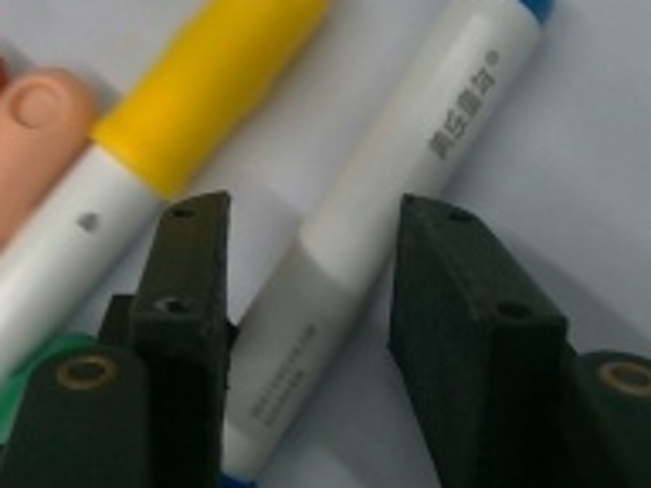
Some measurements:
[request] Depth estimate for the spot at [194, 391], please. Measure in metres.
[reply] Looks like 0.071 m.
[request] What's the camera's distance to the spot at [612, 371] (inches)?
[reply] 2.9 in, roughly.
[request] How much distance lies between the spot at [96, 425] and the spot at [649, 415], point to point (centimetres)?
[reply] It comes to 4.7 cm.
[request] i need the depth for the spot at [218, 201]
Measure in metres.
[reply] It's roughly 0.110 m from the lens.
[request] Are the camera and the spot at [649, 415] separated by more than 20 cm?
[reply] No
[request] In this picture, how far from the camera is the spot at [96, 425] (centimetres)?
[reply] 6.1 cm.
